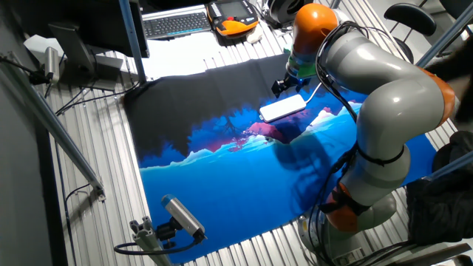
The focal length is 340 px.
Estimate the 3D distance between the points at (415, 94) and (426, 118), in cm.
5.6
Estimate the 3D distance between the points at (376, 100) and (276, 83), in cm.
55.2
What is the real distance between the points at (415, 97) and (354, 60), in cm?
18.3
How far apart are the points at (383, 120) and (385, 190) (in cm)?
25.0
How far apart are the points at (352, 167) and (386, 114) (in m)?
0.253
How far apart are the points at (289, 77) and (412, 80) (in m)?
0.522
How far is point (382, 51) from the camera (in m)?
0.828
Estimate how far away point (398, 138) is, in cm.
72.7
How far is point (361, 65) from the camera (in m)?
0.823
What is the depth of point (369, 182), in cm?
87.2
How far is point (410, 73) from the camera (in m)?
0.773
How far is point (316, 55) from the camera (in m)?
1.062
